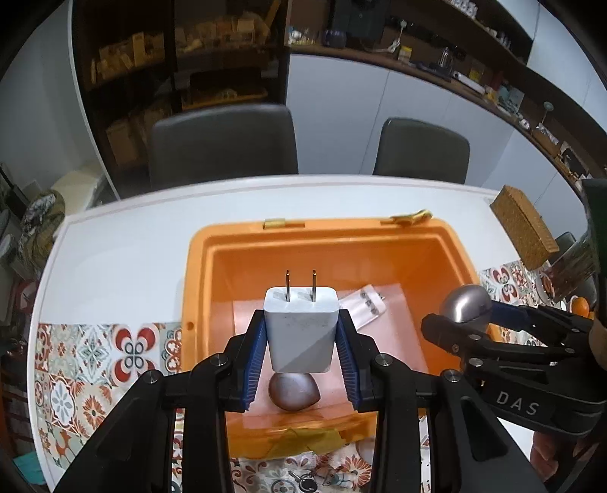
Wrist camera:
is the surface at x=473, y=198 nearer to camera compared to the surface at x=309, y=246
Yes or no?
No
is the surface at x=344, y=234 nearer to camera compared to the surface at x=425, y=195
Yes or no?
Yes
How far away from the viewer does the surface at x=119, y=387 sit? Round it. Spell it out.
Twenty-two centimetres
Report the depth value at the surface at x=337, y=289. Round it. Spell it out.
Thirty-three centimetres
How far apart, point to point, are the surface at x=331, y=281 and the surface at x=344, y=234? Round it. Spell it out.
Nine centimetres
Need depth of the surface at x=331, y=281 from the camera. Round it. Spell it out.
Thirty centimetres
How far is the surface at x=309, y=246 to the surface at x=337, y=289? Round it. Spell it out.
Twelve centimetres
